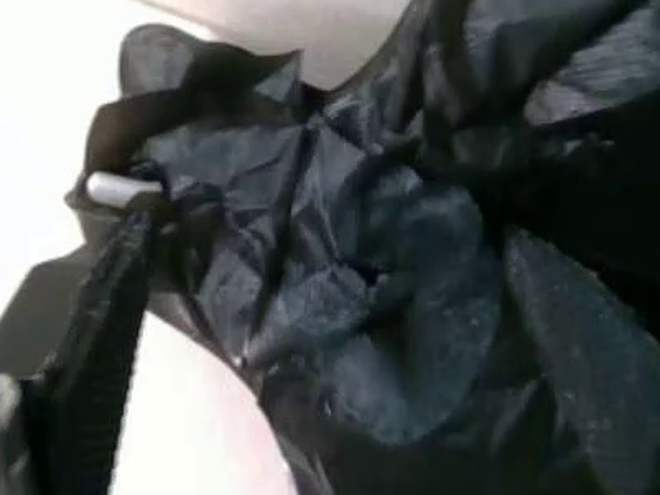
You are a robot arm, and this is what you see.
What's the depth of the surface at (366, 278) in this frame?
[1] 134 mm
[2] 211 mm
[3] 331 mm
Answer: 1
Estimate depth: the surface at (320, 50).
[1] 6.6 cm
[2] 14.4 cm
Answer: 2
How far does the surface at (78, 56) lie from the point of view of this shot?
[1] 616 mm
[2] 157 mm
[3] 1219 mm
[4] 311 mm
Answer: 2
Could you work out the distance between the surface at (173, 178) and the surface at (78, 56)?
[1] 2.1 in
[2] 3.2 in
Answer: 1
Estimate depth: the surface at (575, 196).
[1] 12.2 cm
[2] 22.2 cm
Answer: 1
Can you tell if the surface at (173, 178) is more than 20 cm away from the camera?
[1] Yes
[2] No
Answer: 2
